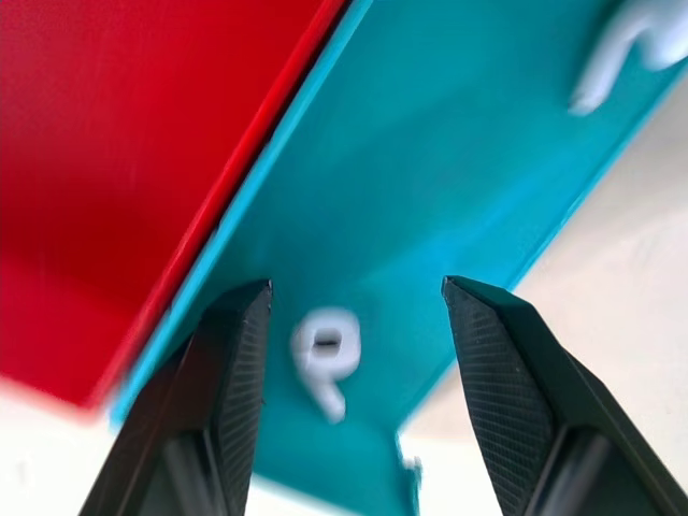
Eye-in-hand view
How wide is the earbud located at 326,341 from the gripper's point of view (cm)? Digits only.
1.6
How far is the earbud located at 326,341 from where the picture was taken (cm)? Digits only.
11.4
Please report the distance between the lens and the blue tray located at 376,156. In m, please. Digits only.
0.103
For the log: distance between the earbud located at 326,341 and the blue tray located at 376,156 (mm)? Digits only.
50
